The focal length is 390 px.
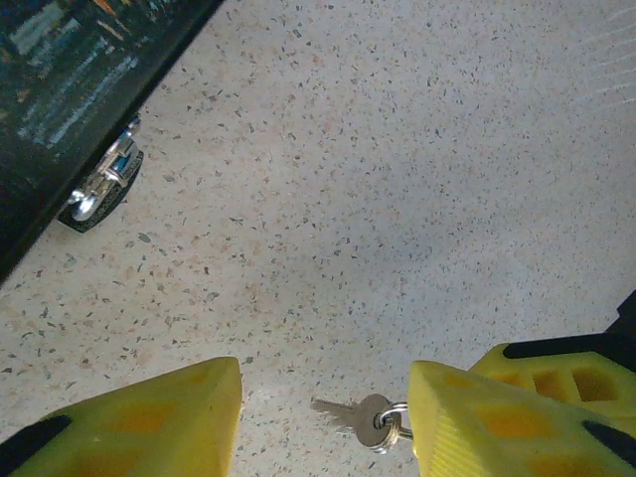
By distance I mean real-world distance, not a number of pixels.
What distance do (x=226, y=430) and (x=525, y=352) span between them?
0.321 ft

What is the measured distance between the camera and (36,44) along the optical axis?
0.217ft

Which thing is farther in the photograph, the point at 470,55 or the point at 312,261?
the point at 470,55

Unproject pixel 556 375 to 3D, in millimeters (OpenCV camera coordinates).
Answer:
(73, 42, 118)

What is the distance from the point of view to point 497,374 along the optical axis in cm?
12.3

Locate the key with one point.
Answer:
(346, 411)

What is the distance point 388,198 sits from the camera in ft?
0.755

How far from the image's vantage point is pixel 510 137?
300 millimetres

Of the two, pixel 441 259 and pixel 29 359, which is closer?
pixel 29 359

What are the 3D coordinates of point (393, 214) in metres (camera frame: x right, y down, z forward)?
(0.045, -0.014, 0.233)

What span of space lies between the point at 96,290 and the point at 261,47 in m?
0.129

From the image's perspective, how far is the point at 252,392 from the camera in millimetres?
185

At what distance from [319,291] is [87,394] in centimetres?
11.1

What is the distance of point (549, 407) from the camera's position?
0.066 metres

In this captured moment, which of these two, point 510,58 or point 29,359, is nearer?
point 29,359

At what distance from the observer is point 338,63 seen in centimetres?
20.7

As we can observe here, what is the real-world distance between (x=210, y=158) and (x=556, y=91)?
32.4 centimetres

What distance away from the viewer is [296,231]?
19.6 centimetres
